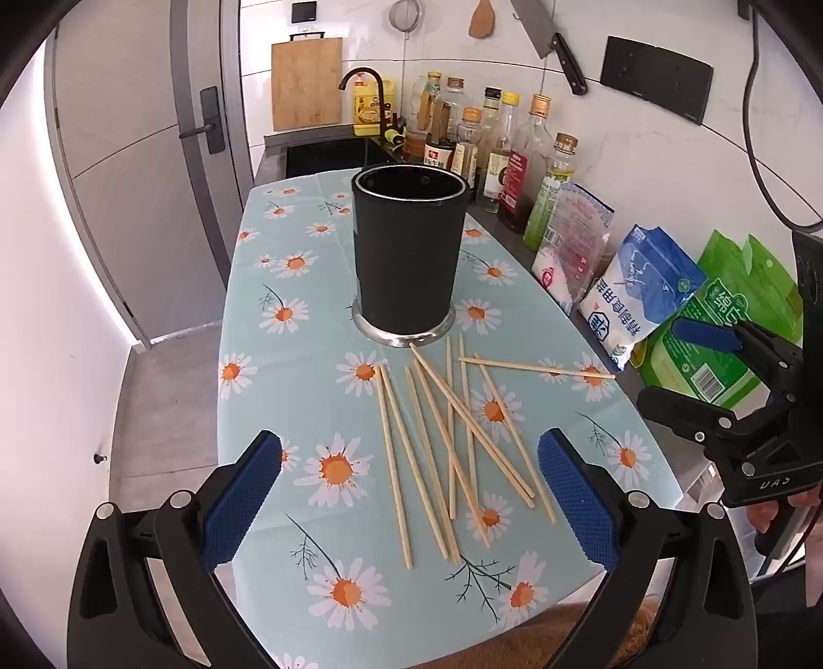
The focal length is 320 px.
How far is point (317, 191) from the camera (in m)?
0.61
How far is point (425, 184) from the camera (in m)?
0.30
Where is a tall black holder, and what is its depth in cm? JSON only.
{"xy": [410, 210], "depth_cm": 23.2}
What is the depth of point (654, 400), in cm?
12.1
